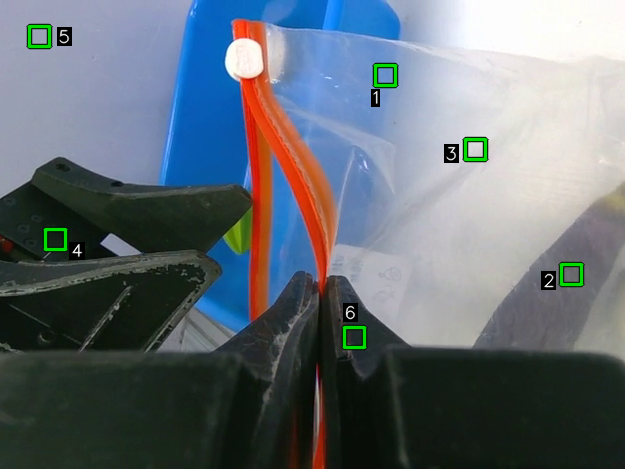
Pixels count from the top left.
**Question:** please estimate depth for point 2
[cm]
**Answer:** About 31.3 cm.

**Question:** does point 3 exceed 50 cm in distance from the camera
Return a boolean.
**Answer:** False

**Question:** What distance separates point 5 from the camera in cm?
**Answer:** It's roughly 51.3 cm from the lens.

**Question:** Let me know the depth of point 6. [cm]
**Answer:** The depth is 9.0 cm.

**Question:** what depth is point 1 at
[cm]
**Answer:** I'd estimate 43.6 cm.

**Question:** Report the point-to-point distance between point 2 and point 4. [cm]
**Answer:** It comes to 34.7 cm.

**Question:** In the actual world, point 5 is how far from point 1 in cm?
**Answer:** approx 41.8 cm

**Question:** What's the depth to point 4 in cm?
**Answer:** Roughly 22.7 cm.

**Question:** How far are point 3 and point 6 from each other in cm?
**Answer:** 33.2 cm or so.

